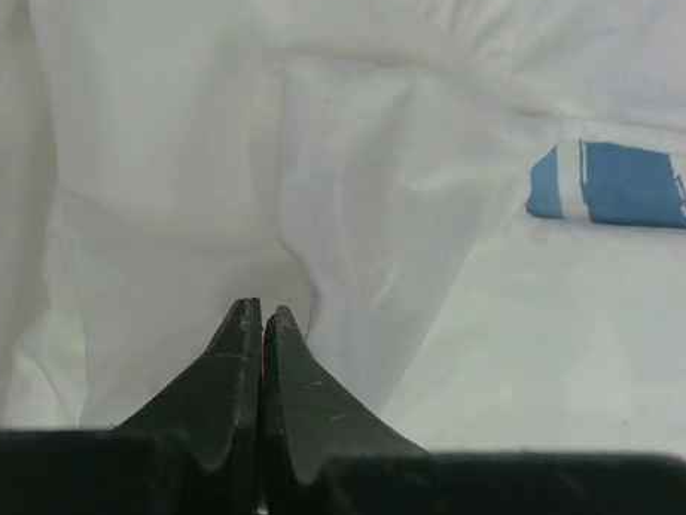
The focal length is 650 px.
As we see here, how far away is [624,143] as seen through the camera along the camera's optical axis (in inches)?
10.31

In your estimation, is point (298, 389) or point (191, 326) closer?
point (298, 389)

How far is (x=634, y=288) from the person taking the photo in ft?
0.93

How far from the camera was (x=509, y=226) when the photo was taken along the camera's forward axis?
0.26m

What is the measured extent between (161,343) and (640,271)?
197 mm

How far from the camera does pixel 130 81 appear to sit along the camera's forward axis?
19.8cm

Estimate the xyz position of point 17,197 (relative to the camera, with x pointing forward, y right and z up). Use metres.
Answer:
(0.199, -0.107, 0.020)

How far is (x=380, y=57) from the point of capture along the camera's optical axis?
22.1 cm

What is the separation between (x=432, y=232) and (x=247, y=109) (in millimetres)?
79

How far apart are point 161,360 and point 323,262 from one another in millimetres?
69

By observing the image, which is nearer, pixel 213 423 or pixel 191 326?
pixel 213 423

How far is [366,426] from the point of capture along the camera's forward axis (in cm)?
8.3

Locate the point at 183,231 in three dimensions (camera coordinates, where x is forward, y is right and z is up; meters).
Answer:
(0.219, -0.056, 0.009)

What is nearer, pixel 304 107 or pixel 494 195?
pixel 304 107

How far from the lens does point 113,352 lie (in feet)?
0.73

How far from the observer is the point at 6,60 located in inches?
7.30

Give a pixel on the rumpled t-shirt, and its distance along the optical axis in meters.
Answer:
(215, 104), 0.210 meters

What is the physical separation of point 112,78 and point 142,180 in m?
0.04
